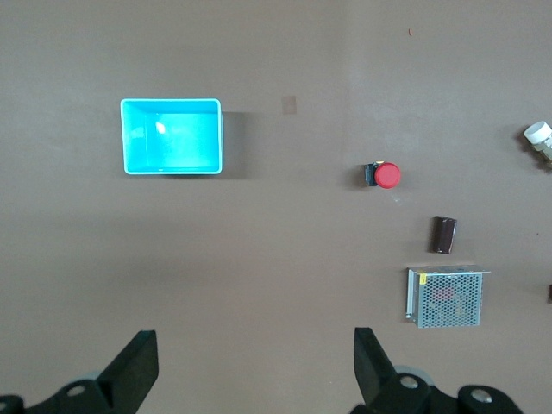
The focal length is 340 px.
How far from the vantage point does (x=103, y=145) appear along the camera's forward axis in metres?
0.553

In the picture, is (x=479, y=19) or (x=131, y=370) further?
(x=479, y=19)

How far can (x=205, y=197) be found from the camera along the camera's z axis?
1.869 ft

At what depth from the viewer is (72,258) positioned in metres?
0.577

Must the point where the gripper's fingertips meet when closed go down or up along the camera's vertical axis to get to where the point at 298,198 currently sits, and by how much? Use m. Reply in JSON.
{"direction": "up", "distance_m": 0.083}

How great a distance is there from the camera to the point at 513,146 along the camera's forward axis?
1.873ft

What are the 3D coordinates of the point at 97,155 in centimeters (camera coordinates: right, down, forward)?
(-30.2, -9.2, 55.5)

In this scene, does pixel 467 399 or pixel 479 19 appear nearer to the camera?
pixel 467 399

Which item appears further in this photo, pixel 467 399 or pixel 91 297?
pixel 91 297

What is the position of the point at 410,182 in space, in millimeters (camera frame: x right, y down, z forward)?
(227, -49, 576)

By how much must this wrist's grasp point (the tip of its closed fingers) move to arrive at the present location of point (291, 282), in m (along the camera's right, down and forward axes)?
(0.032, 0.065, 0.430)

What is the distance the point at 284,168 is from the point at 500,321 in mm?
491

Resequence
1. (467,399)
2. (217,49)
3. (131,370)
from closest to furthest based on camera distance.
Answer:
1. (467,399)
2. (131,370)
3. (217,49)

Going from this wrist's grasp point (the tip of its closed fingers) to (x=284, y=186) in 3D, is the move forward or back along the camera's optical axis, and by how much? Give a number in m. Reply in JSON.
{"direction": "forward", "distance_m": 0.407}

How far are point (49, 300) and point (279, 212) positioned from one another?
0.435 metres

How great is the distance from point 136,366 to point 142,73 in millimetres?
526

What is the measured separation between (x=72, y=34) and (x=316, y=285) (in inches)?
22.68

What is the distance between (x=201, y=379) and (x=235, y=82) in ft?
1.749

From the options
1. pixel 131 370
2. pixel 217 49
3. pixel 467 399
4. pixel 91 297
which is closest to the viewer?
pixel 467 399

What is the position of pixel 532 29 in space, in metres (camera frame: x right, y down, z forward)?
(0.416, -0.296, 0.545)

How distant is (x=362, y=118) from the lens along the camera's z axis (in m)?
0.559

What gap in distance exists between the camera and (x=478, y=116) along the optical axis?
1.847 ft

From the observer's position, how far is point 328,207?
578 millimetres

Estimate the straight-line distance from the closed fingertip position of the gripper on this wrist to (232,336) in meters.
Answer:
0.477

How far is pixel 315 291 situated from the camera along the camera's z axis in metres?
0.598

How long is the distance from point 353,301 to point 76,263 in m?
0.493

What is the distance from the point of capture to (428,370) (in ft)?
2.050
